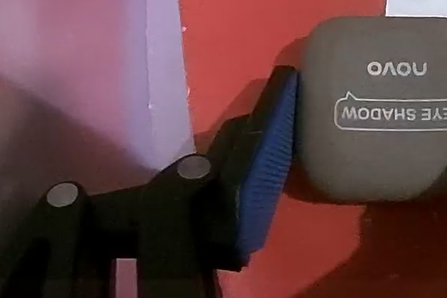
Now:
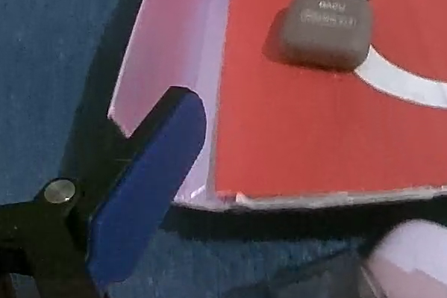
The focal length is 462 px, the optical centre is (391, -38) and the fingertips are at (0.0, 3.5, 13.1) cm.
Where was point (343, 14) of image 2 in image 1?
[428, 93]
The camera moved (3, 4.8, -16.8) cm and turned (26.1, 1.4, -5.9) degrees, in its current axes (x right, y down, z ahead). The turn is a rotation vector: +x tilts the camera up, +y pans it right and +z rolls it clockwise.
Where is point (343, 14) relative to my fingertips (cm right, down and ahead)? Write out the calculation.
Same point in image 1: (428, 93)
Lens distortion: small
With the camera's turn undone = (428, 93) rotated by (-26.1, -1.4, 5.9) degrees = (395, 380)
Shift in y = 380 − 14 = 366 px
Pixels from centre = 380 − (-38) = 418 px
Depth = (focal length × move down − pixels from centre × move ahead) ÷ shift = (462 × 4.8 − 418 × (-16.8)) ÷ 366 = (2217.6 − (-7022.4)) ÷ 366 = 9240 ÷ 366 = 25.2 cm
Right of the camera = (x − centre x) × depth ÷ focal length = (343 − 391) × 25.2 ÷ 462 = -2.6 cm
Down from the camera = (y − centre y) × depth ÷ focal length = (14 − (-38)) × 25.2 ÷ 462 = 2.8 cm
Offset = (right, down, depth) − fingertips = (-2.6, 2.8, 25.2) − (0.0, 3.5, 13.1) = (-2.6, -0.7, 12.1) cm
Would the fingertips close on that exact spot? no
